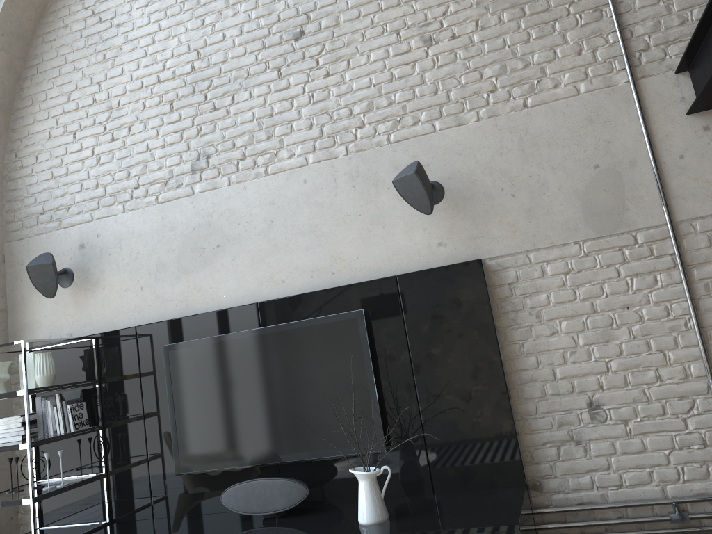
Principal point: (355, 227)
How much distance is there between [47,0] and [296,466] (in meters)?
3.87

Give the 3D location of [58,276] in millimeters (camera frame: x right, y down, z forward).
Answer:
(-1968, 326, 4064)

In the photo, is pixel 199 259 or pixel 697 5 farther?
pixel 199 259

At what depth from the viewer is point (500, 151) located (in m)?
3.46

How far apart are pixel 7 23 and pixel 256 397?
3.28 m

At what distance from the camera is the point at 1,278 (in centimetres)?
443

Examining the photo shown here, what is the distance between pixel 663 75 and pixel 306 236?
2.16 meters

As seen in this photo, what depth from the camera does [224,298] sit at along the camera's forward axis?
388 cm

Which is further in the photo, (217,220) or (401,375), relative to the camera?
(217,220)

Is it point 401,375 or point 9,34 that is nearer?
point 401,375

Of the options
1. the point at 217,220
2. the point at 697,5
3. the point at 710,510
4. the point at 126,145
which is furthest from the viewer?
the point at 126,145

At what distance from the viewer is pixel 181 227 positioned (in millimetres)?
4048

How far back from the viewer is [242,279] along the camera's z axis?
152 inches

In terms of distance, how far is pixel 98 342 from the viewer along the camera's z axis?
158 inches

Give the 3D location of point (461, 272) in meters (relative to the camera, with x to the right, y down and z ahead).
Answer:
(0.57, 0.25, 3.34)

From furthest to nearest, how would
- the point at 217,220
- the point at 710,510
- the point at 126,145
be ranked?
the point at 126,145
the point at 217,220
the point at 710,510

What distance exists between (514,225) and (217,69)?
87.2 inches

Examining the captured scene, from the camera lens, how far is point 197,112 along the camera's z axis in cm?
414

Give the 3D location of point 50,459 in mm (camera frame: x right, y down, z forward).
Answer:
(-1996, 1521, 4019)

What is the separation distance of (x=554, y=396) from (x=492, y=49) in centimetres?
196

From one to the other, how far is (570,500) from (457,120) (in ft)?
6.92

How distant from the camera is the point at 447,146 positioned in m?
3.56

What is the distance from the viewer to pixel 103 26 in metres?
4.48
